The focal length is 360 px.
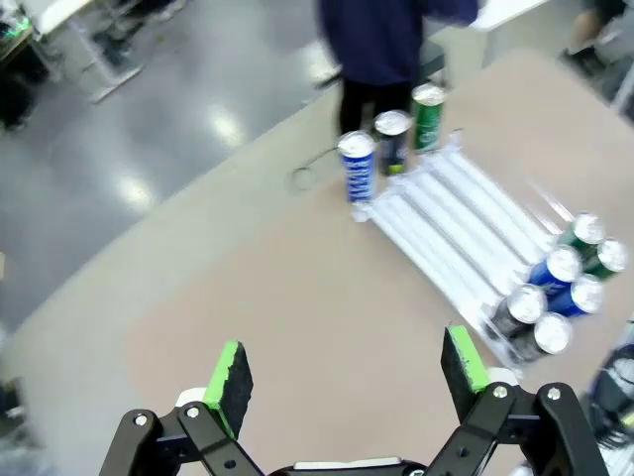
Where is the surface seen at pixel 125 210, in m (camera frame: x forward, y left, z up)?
(1.851, 1.093, 0.184)

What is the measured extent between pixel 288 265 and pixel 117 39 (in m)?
3.400

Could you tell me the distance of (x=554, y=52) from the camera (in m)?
1.887

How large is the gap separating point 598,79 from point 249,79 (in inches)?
95.80

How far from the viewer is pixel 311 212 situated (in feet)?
2.061

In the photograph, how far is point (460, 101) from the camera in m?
0.696

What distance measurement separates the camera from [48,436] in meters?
1.300

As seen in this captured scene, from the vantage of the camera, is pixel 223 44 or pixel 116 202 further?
pixel 223 44

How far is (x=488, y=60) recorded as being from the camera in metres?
1.172

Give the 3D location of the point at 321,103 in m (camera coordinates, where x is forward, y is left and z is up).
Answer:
(1.984, -0.029, 0.809)

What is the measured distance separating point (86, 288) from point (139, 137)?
3.428 ft

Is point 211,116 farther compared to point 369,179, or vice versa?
point 211,116

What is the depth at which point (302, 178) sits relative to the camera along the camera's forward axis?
1.768 metres

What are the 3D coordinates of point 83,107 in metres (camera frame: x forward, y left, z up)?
(2.448, 1.977, 1.149)

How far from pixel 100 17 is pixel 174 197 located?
222.0cm

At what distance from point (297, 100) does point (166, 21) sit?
209.1 cm

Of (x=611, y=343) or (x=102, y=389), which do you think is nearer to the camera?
(x=611, y=343)

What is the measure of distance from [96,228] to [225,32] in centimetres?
186.6

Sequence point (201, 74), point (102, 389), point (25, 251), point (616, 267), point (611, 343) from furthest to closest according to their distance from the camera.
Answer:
point (201, 74)
point (25, 251)
point (102, 389)
point (611, 343)
point (616, 267)

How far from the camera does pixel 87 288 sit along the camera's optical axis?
5.451ft

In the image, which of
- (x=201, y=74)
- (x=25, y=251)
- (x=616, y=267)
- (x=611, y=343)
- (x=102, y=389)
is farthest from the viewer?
(x=201, y=74)

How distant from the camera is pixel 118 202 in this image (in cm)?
188.8

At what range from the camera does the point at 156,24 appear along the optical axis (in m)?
2.886
